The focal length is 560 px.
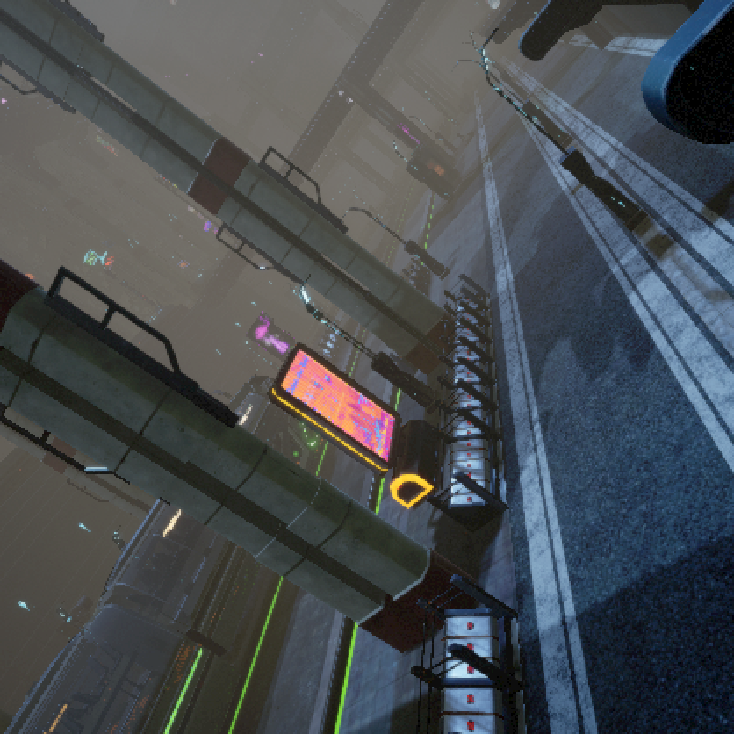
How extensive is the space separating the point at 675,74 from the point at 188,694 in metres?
18.7

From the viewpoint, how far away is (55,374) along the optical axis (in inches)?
342

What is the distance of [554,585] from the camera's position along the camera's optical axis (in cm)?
890

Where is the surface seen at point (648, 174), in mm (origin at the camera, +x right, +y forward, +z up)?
(7561, 15488, 5153)

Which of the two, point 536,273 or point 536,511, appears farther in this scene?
point 536,273

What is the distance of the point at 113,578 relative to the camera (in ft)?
60.3

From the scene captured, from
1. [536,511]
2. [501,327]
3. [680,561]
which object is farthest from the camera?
[501,327]

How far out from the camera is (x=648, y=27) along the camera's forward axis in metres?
23.0

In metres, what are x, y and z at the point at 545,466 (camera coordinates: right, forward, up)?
(3.48, 11.09, -1.96)

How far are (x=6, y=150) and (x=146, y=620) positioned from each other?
205 feet

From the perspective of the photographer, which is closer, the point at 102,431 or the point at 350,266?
the point at 102,431

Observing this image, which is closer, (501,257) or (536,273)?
(536,273)

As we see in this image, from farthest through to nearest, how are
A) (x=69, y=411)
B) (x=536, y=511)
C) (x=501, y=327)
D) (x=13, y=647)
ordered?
(x=13, y=647) > (x=501, y=327) > (x=536, y=511) > (x=69, y=411)

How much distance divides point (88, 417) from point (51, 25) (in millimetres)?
13517

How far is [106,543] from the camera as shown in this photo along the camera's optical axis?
36182 mm

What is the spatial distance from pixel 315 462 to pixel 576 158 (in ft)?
65.3

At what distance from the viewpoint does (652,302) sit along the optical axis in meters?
11.6

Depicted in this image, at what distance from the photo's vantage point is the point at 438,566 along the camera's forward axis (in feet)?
32.9

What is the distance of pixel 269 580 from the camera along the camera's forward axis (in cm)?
2237

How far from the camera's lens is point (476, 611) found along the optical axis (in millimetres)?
9231

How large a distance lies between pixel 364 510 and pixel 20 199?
2964 inches

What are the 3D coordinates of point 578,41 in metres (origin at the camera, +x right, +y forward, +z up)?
(13.40, 36.69, 20.68)

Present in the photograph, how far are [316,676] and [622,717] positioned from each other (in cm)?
1118
